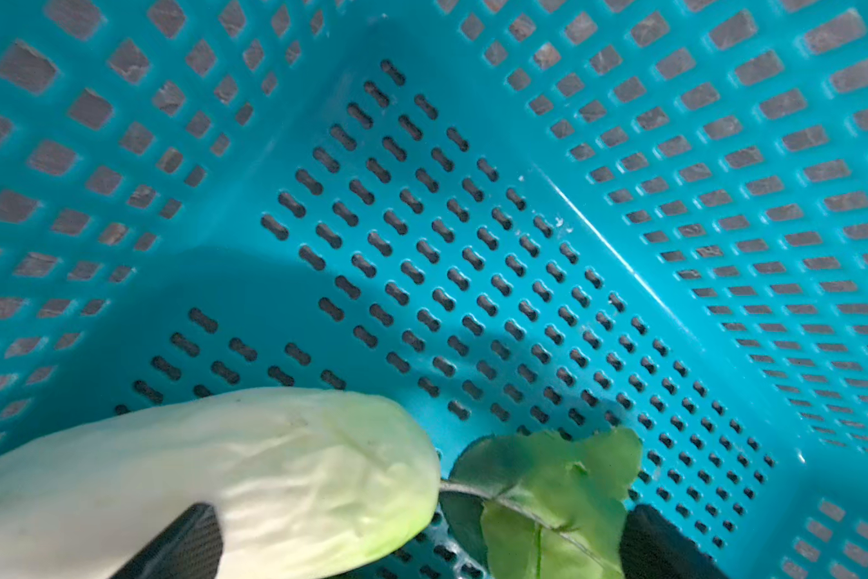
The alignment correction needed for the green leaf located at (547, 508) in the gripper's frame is 4.1 cm to the right and 2.8 cm down.
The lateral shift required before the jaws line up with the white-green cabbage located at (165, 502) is 6.0 cm to the left.
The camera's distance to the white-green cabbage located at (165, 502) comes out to 10.5 cm.
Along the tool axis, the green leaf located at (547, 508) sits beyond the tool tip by 2.8 cm.
